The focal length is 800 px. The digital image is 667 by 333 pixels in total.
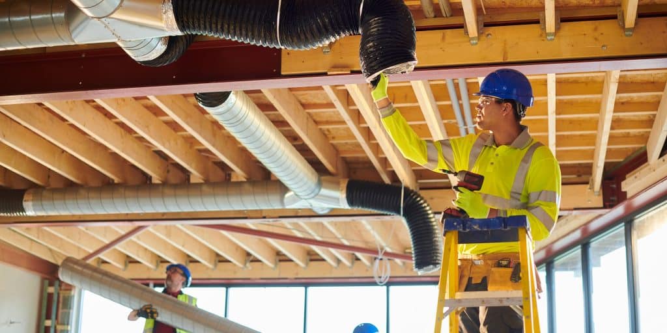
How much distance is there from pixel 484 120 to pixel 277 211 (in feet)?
17.7

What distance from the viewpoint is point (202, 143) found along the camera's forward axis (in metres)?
7.52

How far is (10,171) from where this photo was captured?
8531 millimetres

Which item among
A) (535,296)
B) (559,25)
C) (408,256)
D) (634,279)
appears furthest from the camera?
(408,256)

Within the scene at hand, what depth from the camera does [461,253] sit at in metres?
3.21

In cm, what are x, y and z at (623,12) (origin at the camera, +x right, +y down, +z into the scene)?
(179, -95, 493)

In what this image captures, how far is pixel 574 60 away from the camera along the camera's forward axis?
16.2 ft

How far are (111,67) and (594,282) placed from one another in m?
5.65

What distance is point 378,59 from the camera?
12.9 feet

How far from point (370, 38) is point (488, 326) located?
5.26 feet

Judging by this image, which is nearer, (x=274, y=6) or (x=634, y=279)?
(x=274, y=6)

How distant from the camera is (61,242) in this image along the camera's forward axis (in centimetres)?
1153

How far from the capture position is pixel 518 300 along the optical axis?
2.88 meters

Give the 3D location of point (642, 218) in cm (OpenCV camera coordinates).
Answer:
(291, 49, 753)

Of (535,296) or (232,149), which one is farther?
(232,149)

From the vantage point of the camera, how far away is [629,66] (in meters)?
4.98

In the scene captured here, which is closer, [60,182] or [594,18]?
[594,18]

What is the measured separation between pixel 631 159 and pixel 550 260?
288 centimetres

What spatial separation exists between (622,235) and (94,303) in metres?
8.51

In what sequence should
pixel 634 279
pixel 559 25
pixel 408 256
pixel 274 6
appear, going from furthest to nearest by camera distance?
pixel 408 256, pixel 634 279, pixel 559 25, pixel 274 6

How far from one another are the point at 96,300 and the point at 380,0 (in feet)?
33.4

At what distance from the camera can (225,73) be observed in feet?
17.6

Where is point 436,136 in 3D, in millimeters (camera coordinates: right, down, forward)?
(863, -253, 6676)
